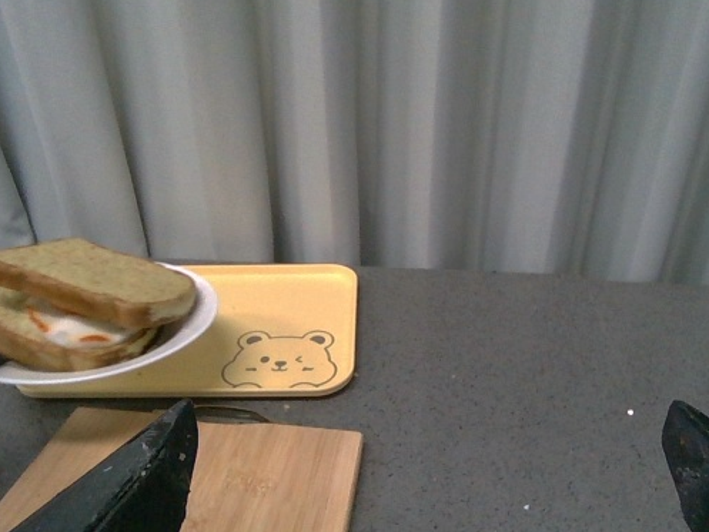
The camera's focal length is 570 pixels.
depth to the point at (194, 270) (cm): 71
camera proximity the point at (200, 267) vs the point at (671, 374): point at (671, 374)
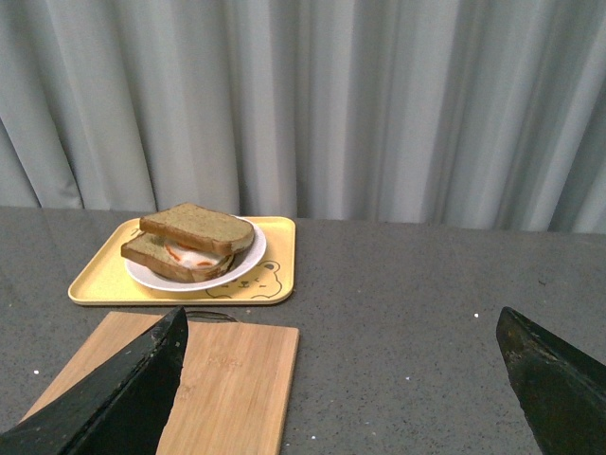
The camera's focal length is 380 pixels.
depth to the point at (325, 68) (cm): 61
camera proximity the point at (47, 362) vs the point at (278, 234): point at (47, 362)
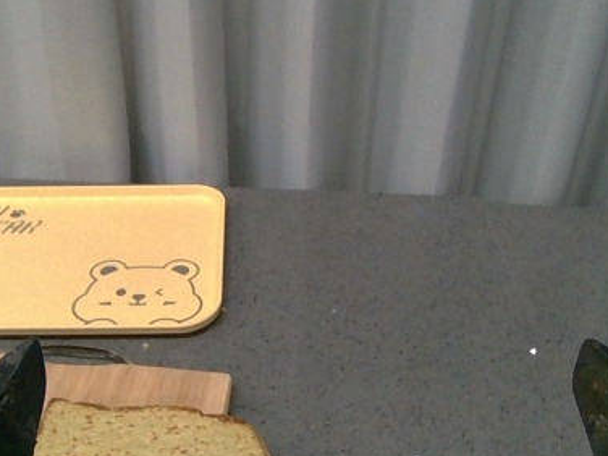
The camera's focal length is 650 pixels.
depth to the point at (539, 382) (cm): 48
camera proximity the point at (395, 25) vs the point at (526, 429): point at (526, 429)
